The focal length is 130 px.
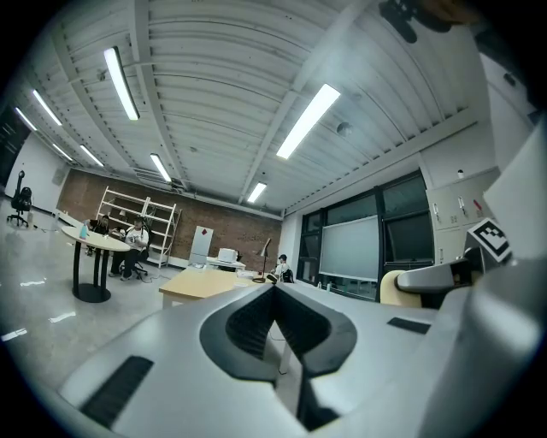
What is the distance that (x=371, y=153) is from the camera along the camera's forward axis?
1804 millimetres

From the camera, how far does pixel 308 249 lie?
4053mm

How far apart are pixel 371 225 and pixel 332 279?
1599mm

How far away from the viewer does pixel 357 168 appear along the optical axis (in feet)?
7.363

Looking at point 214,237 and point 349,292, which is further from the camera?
point 214,237

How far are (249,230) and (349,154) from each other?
13.241 feet

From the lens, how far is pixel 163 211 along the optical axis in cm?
378.3

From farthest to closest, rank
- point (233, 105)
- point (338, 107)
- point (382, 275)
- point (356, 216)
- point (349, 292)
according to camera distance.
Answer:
point (356, 216) > point (349, 292) > point (382, 275) > point (233, 105) > point (338, 107)

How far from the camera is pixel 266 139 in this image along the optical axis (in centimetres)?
182.9

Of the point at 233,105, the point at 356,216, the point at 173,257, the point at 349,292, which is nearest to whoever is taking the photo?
the point at 233,105

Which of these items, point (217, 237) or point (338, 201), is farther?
point (217, 237)

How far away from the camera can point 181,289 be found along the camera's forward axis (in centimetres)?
67.4

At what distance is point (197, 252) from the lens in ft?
11.488

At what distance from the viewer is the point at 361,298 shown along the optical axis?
2031 millimetres

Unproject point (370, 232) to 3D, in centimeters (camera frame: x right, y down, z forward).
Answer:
(197.8, 26.0, 224.0)

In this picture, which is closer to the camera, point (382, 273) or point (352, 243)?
point (382, 273)

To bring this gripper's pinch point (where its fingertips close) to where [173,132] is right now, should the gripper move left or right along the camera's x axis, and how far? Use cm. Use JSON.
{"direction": "left", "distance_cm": 195.6}

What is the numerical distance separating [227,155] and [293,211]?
2904 mm

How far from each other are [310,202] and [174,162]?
12.492ft

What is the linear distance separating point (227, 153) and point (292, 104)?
1634mm

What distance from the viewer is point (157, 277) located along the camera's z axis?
91.76 inches

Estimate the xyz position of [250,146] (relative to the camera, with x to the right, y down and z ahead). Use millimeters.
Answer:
(-408, -1368, 2223)

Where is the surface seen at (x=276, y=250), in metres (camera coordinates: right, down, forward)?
(0.160, 1.260, 5.172)

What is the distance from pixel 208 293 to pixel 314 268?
10.980ft

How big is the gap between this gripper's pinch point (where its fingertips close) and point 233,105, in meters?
2.204

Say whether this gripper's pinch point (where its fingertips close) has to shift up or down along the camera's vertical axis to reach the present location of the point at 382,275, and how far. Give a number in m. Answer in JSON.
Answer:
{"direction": "down", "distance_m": 0.943}

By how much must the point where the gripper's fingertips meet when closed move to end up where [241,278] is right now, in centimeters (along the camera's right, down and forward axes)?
(-36.2, 61.9, 126.3)
